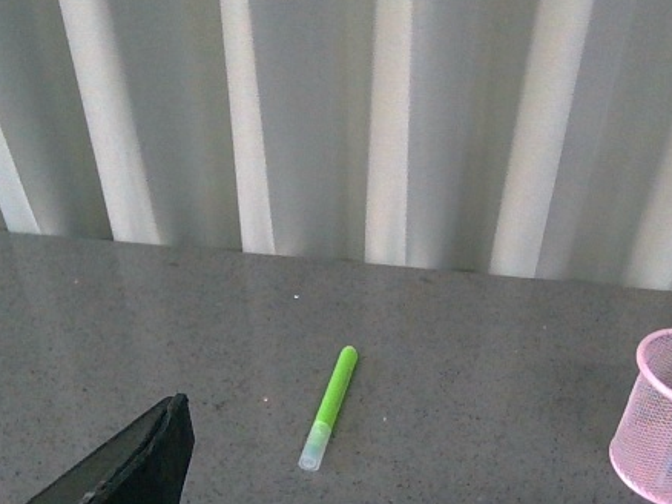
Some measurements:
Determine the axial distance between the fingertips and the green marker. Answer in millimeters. approx. 251 mm
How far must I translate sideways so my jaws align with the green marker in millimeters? left by 55 mm
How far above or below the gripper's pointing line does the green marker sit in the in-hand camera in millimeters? down by 251 mm
